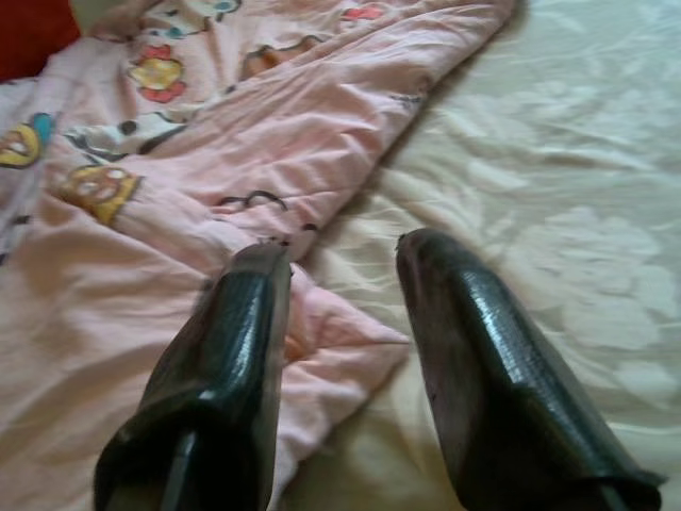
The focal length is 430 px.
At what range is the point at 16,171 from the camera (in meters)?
0.39

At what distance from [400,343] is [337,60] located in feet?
1.08

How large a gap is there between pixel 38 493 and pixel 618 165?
1.530 feet

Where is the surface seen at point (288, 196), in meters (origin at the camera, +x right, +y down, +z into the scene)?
(-0.036, -0.042, 0.329)

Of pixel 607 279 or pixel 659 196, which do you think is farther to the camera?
pixel 659 196

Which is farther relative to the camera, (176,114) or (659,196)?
(176,114)

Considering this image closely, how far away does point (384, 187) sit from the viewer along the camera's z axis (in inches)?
15.13

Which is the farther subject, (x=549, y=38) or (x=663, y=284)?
(x=549, y=38)

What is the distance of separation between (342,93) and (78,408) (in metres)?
0.33

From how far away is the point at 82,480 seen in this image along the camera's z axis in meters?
0.20

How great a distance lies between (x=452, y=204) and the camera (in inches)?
14.24

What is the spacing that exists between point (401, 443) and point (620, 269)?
0.20 m

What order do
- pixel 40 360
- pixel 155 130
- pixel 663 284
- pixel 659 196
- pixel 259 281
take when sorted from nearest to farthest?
pixel 259 281 < pixel 40 360 < pixel 663 284 < pixel 659 196 < pixel 155 130

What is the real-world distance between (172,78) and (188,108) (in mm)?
126

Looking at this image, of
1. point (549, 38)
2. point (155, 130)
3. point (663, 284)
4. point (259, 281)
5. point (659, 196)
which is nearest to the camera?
point (259, 281)

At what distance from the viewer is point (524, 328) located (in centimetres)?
6.2

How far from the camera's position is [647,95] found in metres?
0.42

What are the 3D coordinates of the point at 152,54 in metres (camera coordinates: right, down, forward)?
(-0.260, -0.279, 0.600)

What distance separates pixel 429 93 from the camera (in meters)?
0.47

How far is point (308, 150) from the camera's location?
36.7 centimetres

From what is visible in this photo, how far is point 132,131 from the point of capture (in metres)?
0.44

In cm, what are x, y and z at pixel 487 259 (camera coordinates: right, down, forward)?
(11.5, 0.6, 32.0)

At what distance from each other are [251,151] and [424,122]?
184mm
